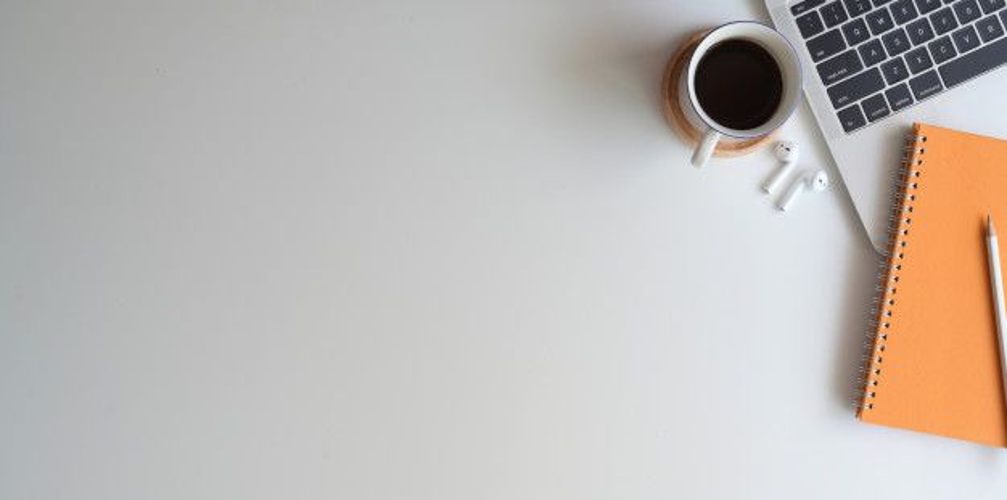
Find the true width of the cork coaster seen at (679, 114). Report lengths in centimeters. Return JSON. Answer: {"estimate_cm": 8.7}
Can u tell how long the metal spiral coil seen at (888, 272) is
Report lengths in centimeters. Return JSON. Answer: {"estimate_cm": 22.1}
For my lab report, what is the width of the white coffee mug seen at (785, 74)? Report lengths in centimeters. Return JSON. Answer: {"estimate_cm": 8.6}
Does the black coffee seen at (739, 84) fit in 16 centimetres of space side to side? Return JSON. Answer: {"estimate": true}
